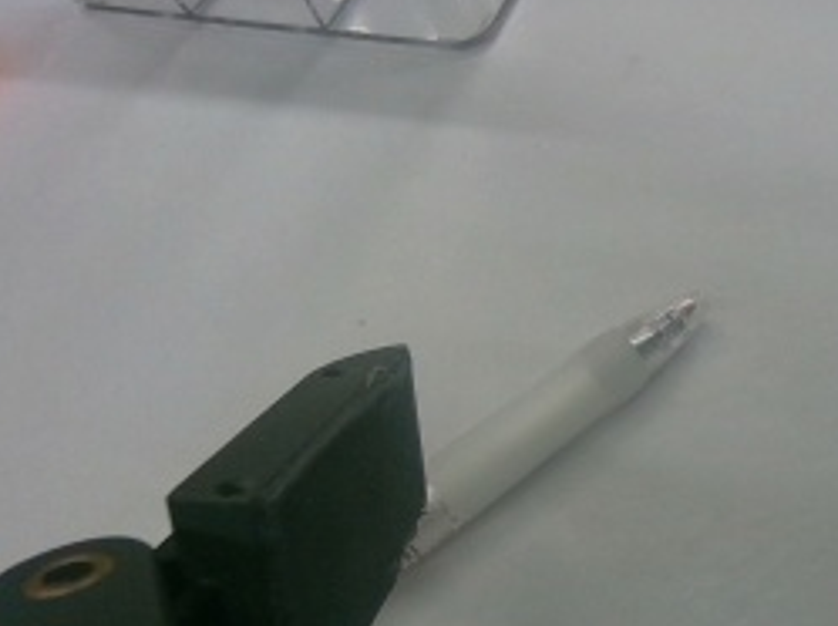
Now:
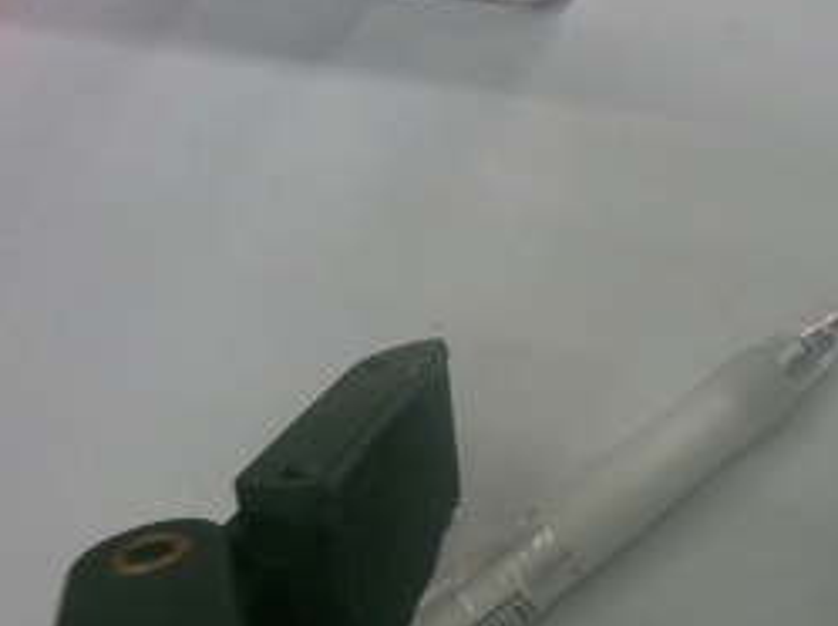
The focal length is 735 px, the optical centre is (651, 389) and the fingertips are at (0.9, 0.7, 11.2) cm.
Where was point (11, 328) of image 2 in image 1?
[12, 333]
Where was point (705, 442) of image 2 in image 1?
[567, 414]
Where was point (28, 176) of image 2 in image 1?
[32, 206]
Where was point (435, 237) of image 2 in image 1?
[369, 247]
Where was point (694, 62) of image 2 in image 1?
[596, 90]
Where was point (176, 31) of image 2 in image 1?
[160, 79]
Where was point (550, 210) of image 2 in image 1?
[466, 222]
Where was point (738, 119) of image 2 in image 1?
[628, 139]
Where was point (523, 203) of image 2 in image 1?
[444, 216]
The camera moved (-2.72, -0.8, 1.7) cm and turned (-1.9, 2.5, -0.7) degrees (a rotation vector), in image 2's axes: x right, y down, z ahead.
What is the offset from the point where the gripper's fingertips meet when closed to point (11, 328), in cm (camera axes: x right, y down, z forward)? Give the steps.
Same point in image 1: (12, 333)
Lens distortion: small
With the camera's turn undone = (12, 333) rotated by (1.9, -2.5, 0.7) degrees = (-48, 297)
Parallax in x = -48 - 11 = -59 px
Pixels from centre = -48 - 651 = -699 px
Depth = (focal length * move right - pixels from centre * move ahead) / parallax = (735 * (-2.72) - (-699) * 1.7) / (-59) = (-1999.2 - (-1188.3)) / (-59) = -810.9 / (-59) = 13.7 cm
Right of the camera ~ -12.1 cm
Down from the camera ~ -1.2 cm
From the fingertips = (right, down, depth) - fingertips = (-12.1, -1.2, 13.7) - (0.9, 0.7, 11.2) = (-13.0, -1.9, 2.5) cm
If I closed now, would that point be between the fingertips? no
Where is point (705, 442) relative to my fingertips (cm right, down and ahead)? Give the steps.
Same point in image 1: (567, 414)
Lens distortion: small
With the camera's turn undone = (567, 414) rotated by (1.9, -2.5, 0.7) degrees = (534, 388)
Parallax in x = 534 - 705 = -171 px
Pixels from centre = 534 - 651 = -117 px
Depth = (focal length * move right - pixels from centre * move ahead) / parallax = (735 * (-2.72) - (-117) * 1.7) / (-171) = (-1999.2 - (-198.9)) / (-171) = -1800.3 / (-171) = 10.5 cm
Right of the camera = (x - centre x) * depth / focal length = (705 - 651) * 10.5 / 735 = 0.8 cm
Down from the camera = (y - centre y) * depth / focal length = (442 - 389) * 10.5 / 735 = 0.8 cm
From the fingertips = (right, down, depth) - fingertips = (0.8, 0.8, 10.5) - (0.9, 0.7, 11.2) = (-0.1, 0.1, -0.7) cm
If I closed now, would that point be between the fingertips? yes
